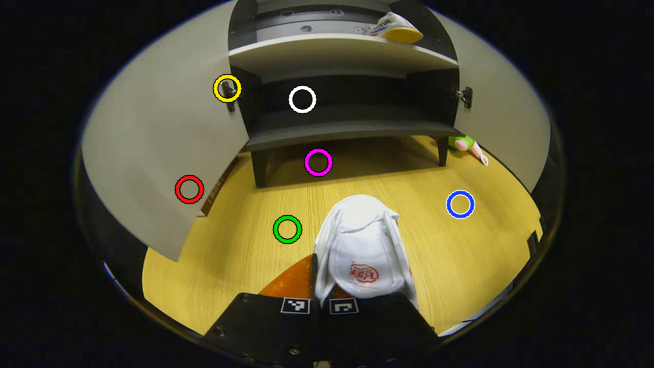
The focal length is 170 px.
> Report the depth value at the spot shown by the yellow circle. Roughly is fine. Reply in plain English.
That's 180 millimetres.
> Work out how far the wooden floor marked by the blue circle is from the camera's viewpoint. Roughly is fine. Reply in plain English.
Approximately 249 millimetres.
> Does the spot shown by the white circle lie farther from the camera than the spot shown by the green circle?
yes
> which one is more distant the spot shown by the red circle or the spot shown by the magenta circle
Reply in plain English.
The spot shown by the magenta circle lies farther out.
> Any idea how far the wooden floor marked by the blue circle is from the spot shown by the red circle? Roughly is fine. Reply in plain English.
Around 437 millimetres, point to point.
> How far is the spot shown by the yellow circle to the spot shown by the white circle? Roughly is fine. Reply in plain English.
Estimated: 317 millimetres.
